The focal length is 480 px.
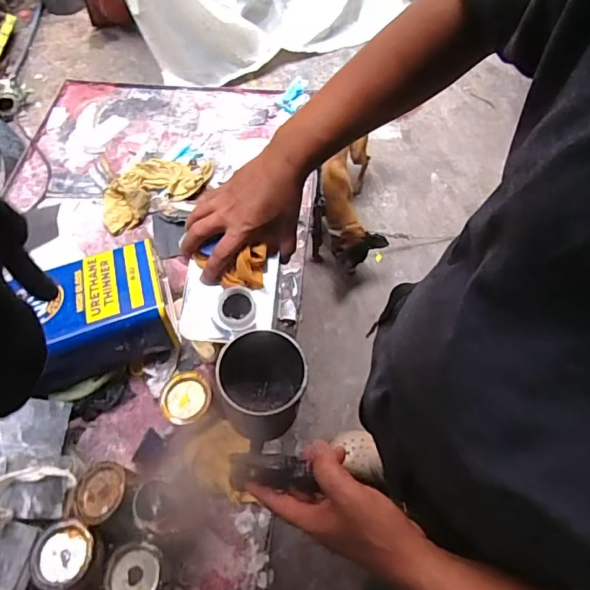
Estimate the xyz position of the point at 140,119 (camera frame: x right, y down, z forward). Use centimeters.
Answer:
(-35.2, -40.3, 105.5)

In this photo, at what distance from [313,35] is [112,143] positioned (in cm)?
151.5

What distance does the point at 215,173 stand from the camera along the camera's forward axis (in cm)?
95.2

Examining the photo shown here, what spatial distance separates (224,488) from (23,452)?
0.281m

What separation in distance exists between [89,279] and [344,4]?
202.1 centimetres

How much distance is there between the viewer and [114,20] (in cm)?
228.8

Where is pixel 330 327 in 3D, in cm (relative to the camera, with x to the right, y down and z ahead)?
(10.9, 9.5, 155.6)

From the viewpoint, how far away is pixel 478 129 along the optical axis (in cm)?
194.1

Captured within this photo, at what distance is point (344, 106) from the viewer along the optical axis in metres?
0.471

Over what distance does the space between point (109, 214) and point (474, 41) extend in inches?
28.34

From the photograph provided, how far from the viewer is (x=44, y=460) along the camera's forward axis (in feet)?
2.179

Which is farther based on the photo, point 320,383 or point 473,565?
point 320,383

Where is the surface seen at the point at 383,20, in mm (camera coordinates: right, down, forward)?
(473, -1468, 2428)

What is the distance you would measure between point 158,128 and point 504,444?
37.73 inches

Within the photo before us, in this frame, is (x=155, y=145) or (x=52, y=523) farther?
(x=155, y=145)

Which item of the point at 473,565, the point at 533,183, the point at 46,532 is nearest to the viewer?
the point at 533,183

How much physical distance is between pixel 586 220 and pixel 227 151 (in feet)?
2.768

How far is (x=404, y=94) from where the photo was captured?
46.7 cm

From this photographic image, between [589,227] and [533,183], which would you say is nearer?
[589,227]

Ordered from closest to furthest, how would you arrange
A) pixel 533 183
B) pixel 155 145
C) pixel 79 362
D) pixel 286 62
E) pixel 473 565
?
1. pixel 533 183
2. pixel 473 565
3. pixel 79 362
4. pixel 155 145
5. pixel 286 62

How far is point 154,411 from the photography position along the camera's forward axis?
761 mm

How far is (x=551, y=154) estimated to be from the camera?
281 millimetres

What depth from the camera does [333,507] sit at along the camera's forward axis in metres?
0.421
